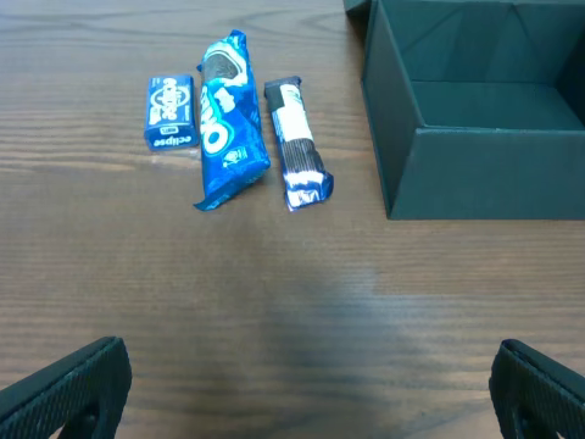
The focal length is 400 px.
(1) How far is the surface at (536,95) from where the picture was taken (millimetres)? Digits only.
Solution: 372
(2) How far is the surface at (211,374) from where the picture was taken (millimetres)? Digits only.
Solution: 211
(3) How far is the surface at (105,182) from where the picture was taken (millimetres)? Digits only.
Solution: 301
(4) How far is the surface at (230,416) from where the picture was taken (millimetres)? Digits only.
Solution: 198
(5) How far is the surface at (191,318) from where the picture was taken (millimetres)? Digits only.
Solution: 232
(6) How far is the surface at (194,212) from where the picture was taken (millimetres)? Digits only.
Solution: 282
